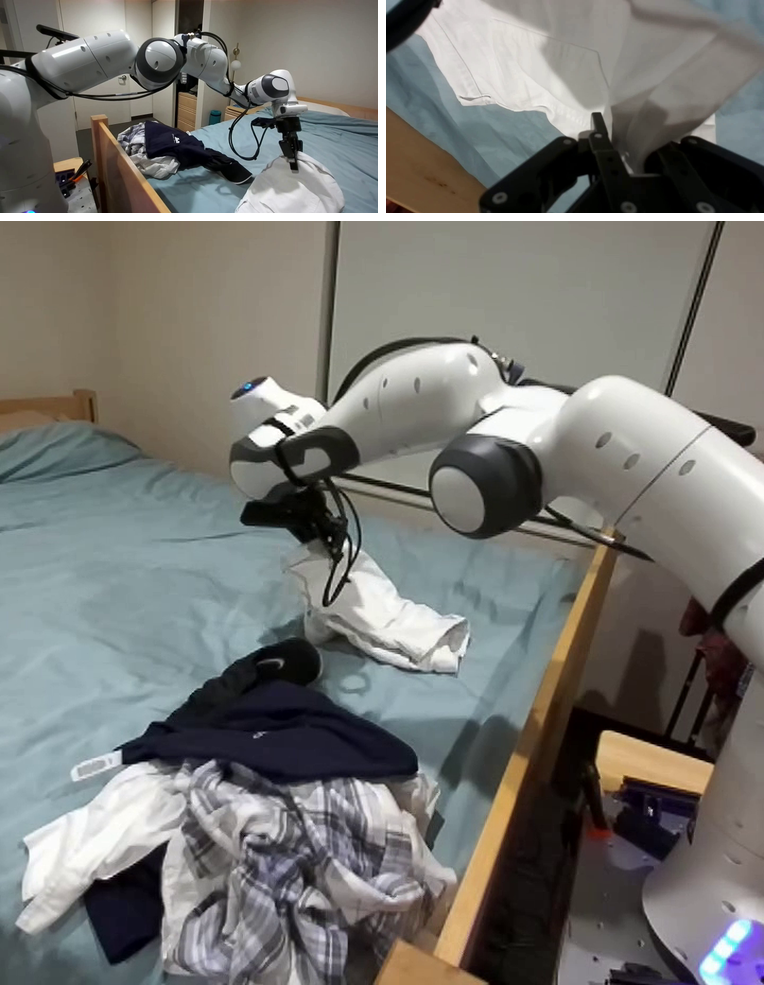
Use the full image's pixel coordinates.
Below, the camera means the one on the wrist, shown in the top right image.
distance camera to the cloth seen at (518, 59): 11.7 in
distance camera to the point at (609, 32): 9.6 in
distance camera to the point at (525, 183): 3.5 in
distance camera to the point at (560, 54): 10.9 in
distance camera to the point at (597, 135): 5.0 in
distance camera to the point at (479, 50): 12.0 in
